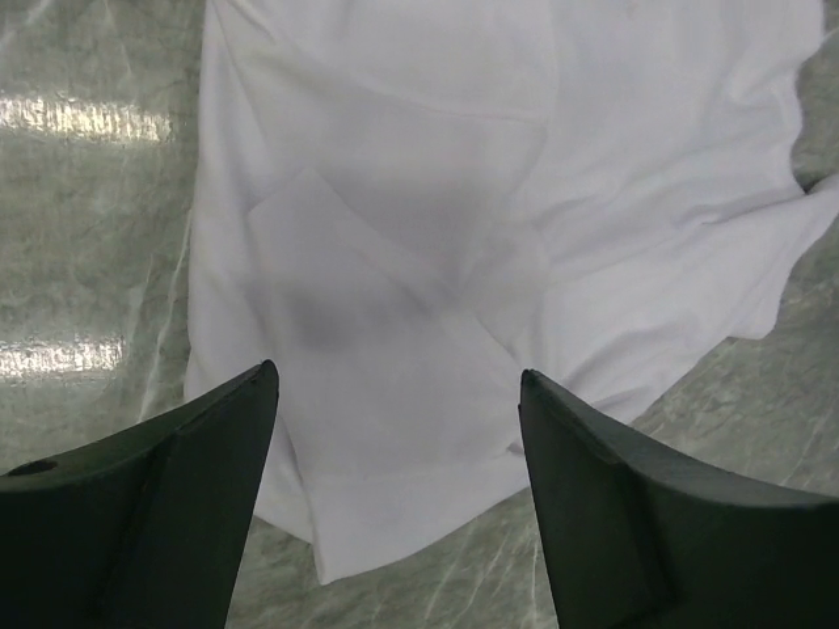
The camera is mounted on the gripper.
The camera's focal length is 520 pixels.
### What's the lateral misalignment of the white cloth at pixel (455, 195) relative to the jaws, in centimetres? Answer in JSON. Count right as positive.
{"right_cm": 2.3}

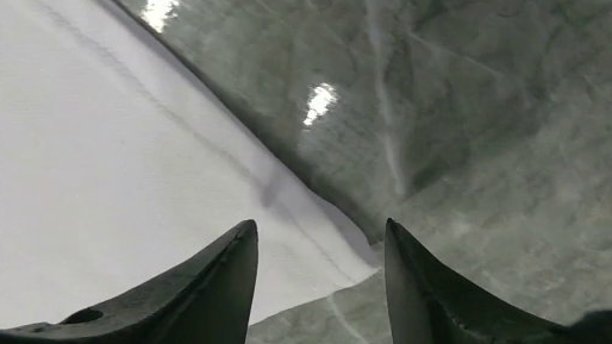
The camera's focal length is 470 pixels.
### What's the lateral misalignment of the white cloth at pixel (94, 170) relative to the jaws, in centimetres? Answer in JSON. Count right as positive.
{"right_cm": -7.9}

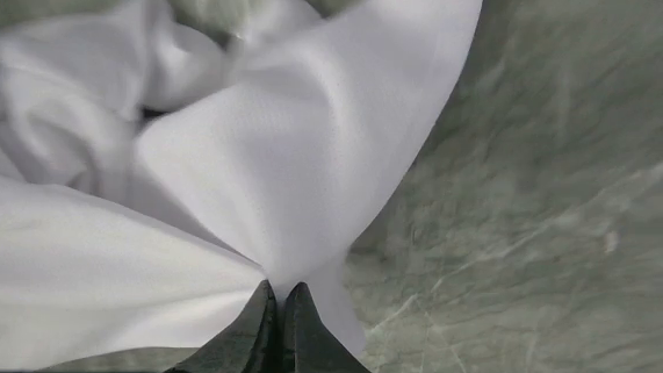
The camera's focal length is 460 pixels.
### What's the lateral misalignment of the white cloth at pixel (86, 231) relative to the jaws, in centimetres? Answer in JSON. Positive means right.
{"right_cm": -8.1}

